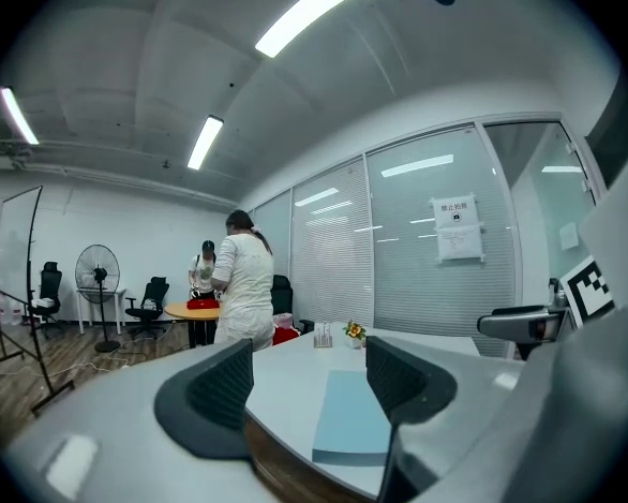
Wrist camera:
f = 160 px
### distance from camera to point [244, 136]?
2.461 metres

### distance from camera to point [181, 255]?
2.790 metres

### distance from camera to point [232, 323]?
0.797 metres

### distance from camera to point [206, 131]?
1.491 metres

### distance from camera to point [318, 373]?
0.542 metres

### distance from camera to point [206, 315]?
1.281 metres

